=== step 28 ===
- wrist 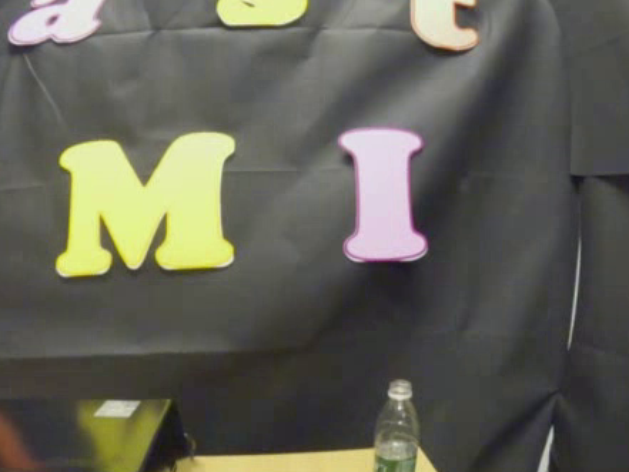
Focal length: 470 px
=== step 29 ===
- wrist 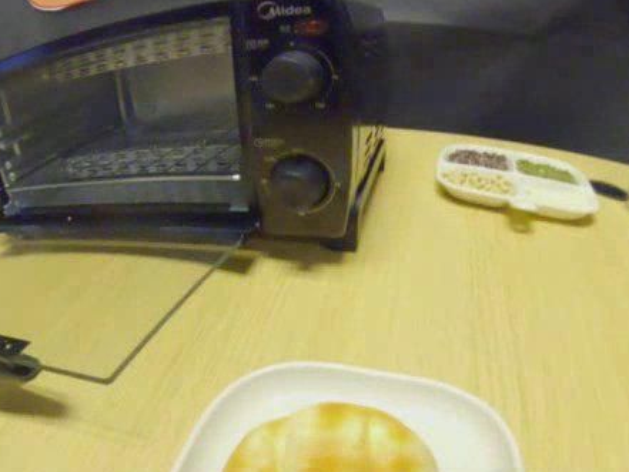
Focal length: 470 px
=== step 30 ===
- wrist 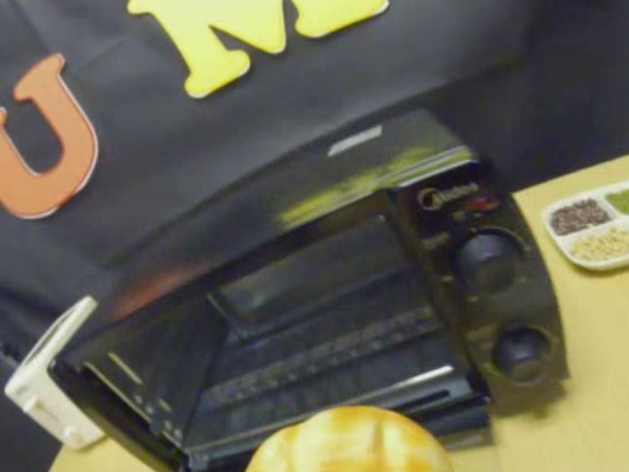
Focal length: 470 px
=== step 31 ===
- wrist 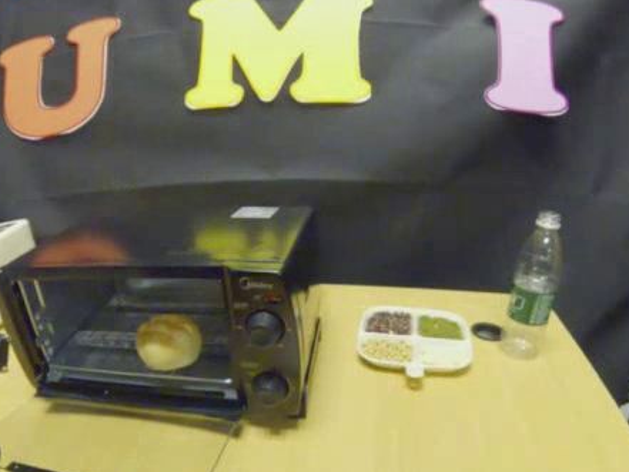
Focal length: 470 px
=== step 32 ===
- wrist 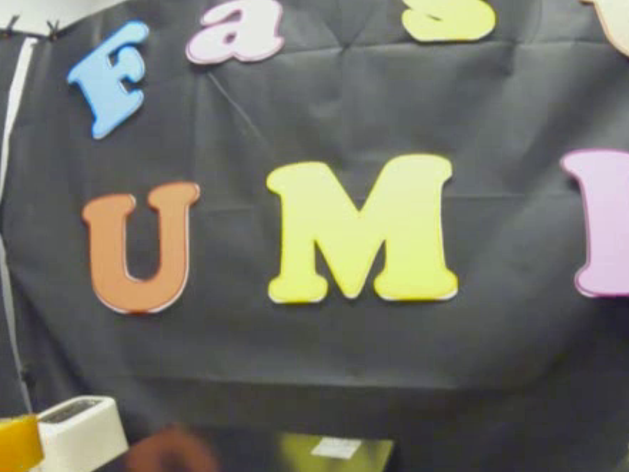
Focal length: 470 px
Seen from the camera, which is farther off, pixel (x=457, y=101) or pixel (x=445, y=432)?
Pixel (x=457, y=101).
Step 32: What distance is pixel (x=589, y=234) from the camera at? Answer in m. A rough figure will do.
0.69 meters.
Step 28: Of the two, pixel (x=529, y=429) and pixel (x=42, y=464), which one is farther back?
Pixel (x=529, y=429).
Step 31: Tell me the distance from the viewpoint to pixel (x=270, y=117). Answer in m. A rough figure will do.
0.83 meters.
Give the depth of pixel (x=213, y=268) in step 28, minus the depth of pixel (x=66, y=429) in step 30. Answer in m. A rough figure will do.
0.31 meters.
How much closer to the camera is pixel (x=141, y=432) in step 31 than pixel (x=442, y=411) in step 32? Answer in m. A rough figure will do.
0.29 meters.
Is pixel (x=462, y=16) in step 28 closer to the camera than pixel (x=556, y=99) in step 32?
No.
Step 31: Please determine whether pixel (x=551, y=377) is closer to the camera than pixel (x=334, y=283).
Yes.
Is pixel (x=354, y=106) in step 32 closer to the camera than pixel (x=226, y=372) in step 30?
No.
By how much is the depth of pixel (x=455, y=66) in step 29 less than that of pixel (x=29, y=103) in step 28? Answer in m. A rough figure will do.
0.15 meters.
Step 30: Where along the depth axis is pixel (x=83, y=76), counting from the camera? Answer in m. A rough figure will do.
0.68 meters.
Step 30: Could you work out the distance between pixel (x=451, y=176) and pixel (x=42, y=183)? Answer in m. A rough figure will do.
0.76 meters.
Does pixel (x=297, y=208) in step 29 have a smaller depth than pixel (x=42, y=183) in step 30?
Yes.
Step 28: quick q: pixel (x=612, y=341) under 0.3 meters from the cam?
No.
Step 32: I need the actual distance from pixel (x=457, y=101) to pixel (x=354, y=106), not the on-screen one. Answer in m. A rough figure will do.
0.19 meters.
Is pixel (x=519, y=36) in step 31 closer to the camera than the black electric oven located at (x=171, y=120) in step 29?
No.
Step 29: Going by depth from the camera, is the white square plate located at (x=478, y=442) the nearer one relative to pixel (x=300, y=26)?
Yes.
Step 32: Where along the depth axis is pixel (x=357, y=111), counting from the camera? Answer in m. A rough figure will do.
0.86 meters.
